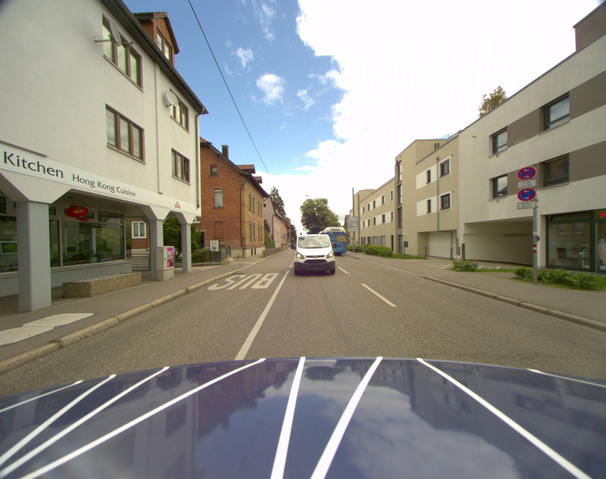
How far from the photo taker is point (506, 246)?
16.8 meters

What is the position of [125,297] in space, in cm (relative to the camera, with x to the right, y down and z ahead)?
(-556, 182, 710)

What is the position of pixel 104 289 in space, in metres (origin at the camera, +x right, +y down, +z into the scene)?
(-6.12, 1.54, 6.99)

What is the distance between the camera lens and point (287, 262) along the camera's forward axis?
1932 cm

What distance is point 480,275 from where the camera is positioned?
973 centimetres

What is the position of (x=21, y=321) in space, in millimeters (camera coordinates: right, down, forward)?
(-6172, 1809, 4963)

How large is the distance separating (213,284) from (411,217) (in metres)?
22.9

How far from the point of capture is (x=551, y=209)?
11.0m

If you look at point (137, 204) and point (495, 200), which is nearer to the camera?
point (137, 204)

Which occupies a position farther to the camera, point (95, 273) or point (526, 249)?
point (526, 249)

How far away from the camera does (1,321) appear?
4984mm

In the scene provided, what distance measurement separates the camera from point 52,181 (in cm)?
560

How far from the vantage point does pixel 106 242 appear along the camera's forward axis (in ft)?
81.4

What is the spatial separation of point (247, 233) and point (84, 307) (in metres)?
18.0

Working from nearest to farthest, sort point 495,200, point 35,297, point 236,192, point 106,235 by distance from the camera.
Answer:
1. point 35,297
2. point 495,200
3. point 236,192
4. point 106,235

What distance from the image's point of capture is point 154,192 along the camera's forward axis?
9.34 meters

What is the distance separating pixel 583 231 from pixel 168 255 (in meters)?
19.8

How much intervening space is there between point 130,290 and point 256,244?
19.9 m

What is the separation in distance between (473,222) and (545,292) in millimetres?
10948

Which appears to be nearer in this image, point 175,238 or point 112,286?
point 112,286

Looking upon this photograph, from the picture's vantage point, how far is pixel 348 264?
656 inches

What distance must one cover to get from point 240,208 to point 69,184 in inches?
684

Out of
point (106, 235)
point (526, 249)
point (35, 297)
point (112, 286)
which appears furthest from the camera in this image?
point (106, 235)
